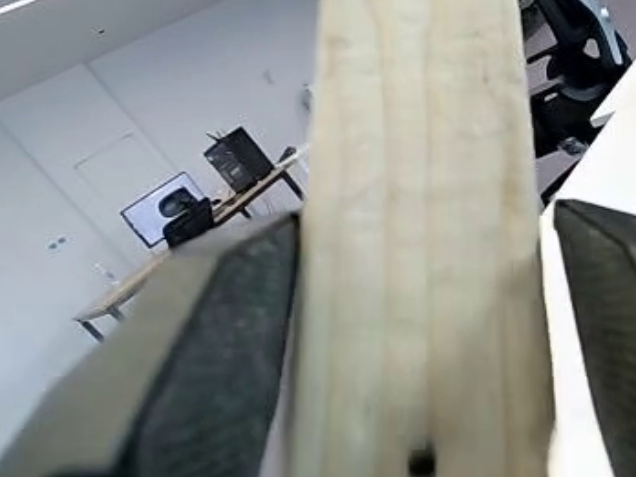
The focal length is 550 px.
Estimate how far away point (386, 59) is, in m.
0.10
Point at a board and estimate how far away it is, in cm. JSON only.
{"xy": [423, 410], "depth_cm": 7.9}
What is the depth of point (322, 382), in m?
0.08
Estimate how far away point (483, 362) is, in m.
0.08
